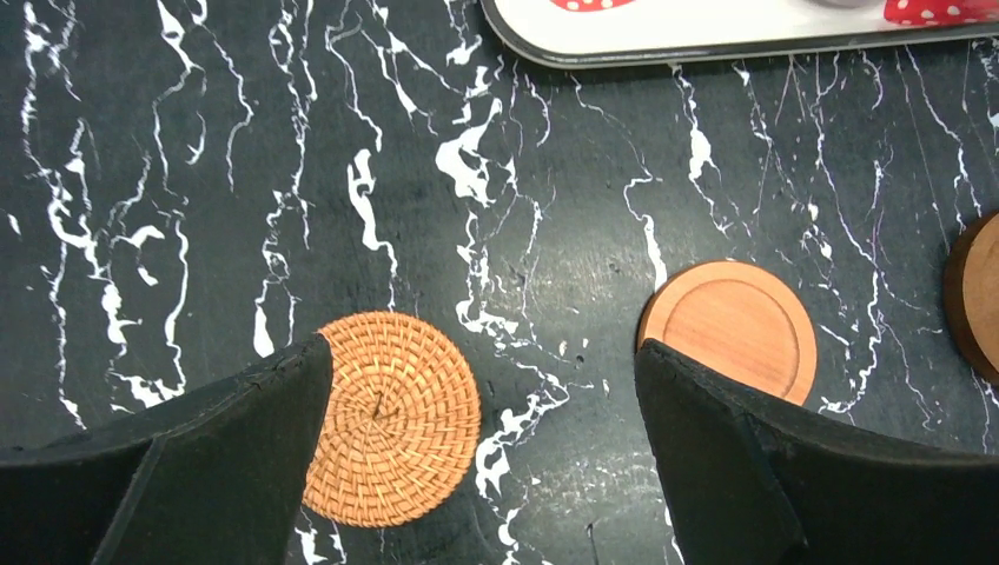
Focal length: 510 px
Operator: Could you tell me how far to the left or right the wicker coaster located at (401,429) is from the fingers? (Unit: millimeters) A rough figure will do.
Robot: It comes to 39 mm to the left.
